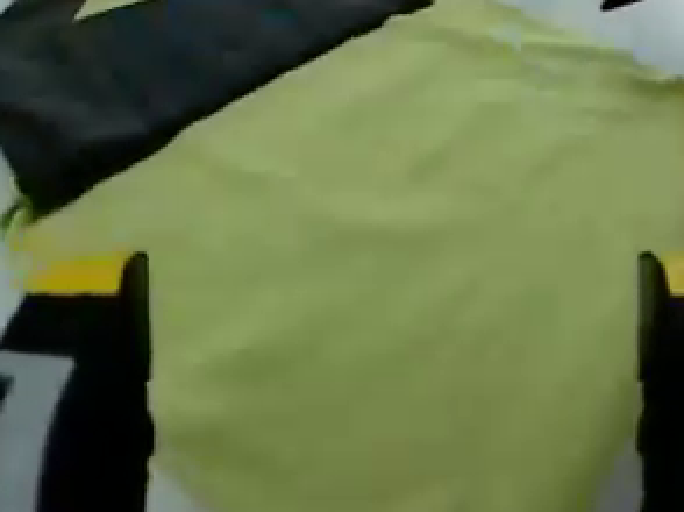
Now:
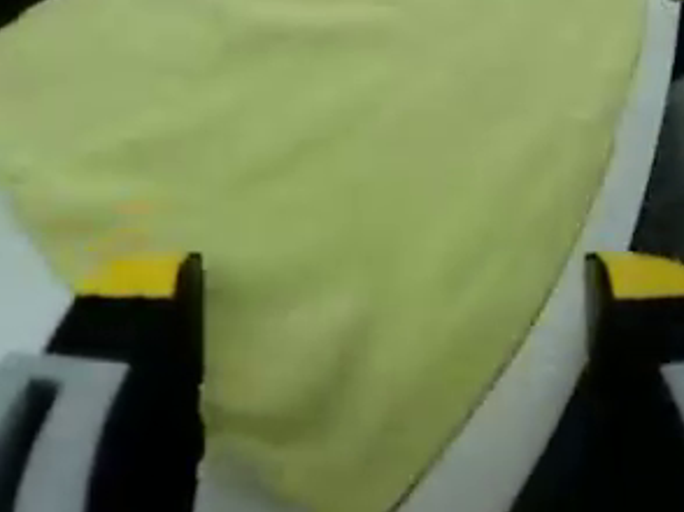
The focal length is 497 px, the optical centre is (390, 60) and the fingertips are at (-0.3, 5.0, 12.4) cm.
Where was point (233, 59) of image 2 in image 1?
[309, 261]
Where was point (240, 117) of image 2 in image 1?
[330, 331]
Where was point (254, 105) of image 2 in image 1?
[342, 318]
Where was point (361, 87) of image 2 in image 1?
[442, 293]
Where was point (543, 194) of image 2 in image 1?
[606, 380]
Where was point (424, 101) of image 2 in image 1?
[501, 304]
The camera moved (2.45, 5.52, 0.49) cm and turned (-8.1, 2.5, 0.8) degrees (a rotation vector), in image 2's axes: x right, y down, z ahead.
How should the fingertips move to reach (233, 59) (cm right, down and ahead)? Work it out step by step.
In image 1: (309, 261)
Lens distortion: too large to triangulate
Estimated depth ≈ 18.7 cm
Right of the camera ≈ -6.1 cm
Down from the camera ≈ -0.1 cm
Offset = (right, down, depth) − fingertips = (-6.1, -0.1, 18.7) − (-0.3, 5.0, 12.4) = (-5.8, -5.1, 6.3) cm
If I closed now, would that point be between the fingertips? no
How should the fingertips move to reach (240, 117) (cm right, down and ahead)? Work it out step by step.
In image 1: (330, 331)
Lens distortion: too large to triangulate
Estimated depth ≈ 16.8 cm
Right of the camera = (x − centre x) × depth ÷ focal length = (240 − 390) × 16.8 ÷ 497 = -5.1 cm
Down from the camera = (y − centre y) × depth ÷ focal length = (117 − 60) × 16.8 ÷ 497 = 1.9 cm
Offset = (right, down, depth) − fingertips = (-5.1, 1.9, 16.8) − (-0.3, 5.0, 12.4) = (-4.8, -3.1, 4.4) cm
If I closed now, would that point be between the fingertips? no
